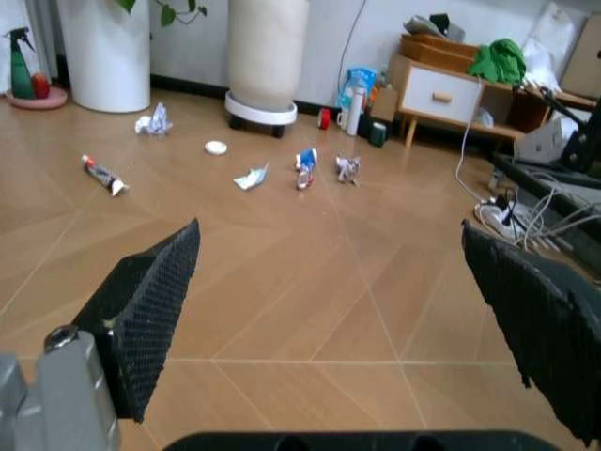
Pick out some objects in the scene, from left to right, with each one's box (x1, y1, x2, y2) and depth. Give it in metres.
1. green spray bottle: [5, 27, 36, 100], 1.267 m
2. white cylindrical planter: [57, 0, 150, 113], 1.322 m
3. toothpaste tube: [82, 155, 130, 196], 0.923 m
4. white round lid: [205, 141, 227, 155], 1.301 m
5. white cylindrical planter: [228, 0, 309, 112], 1.394 m
6. folded paper piece: [234, 163, 269, 191], 1.165 m
7. red tape roll: [318, 108, 331, 130], 1.842 m
8. white bottle: [347, 87, 366, 136], 1.851 m
9. wooden cabinet: [388, 54, 595, 148], 1.817 m
10. green cloth: [469, 39, 526, 85], 1.863 m
11. white power strip: [474, 203, 524, 241], 1.284 m

